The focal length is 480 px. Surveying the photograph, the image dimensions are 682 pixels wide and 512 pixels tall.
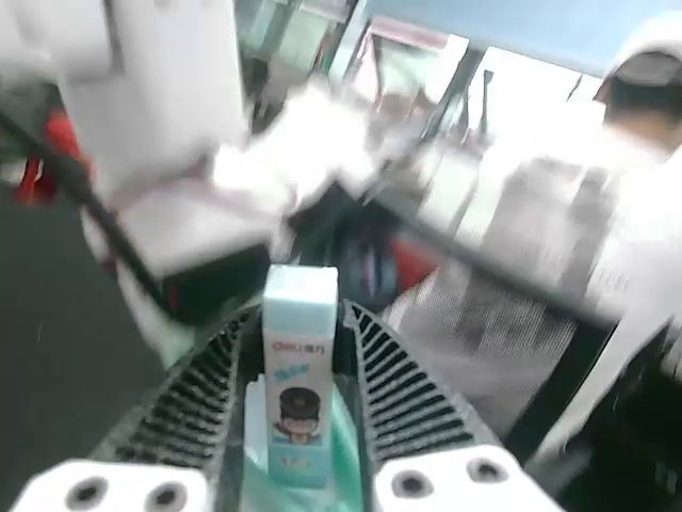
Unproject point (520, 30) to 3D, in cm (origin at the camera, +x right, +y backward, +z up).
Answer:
(70.2, -183.8, 82.6)

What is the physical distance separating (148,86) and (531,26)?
2.029m

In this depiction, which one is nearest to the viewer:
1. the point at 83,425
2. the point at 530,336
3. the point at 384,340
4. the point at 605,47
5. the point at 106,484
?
the point at 106,484

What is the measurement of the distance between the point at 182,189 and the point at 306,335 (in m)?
0.056

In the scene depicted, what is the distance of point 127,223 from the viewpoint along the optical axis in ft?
0.443

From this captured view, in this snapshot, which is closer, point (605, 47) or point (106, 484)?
point (106, 484)

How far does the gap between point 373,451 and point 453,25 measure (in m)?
2.241

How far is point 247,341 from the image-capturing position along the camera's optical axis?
114mm

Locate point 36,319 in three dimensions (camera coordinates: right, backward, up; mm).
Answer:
(-243, -396, -57)

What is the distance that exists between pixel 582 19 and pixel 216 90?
1.952 metres

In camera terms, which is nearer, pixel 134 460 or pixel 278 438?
pixel 134 460

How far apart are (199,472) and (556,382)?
0.621 m

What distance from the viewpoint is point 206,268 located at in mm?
143

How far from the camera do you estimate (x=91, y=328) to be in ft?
1.356

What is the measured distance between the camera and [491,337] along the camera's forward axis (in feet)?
2.085

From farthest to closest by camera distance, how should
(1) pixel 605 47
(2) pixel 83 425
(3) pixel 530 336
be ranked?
(1) pixel 605 47
(3) pixel 530 336
(2) pixel 83 425

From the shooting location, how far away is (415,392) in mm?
95

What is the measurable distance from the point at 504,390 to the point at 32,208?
24.61 inches

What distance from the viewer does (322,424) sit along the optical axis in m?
0.131

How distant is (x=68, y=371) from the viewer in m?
0.361

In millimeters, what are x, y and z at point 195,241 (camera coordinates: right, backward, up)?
(-40, -138, 2)

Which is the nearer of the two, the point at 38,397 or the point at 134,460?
the point at 134,460

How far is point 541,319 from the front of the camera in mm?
582
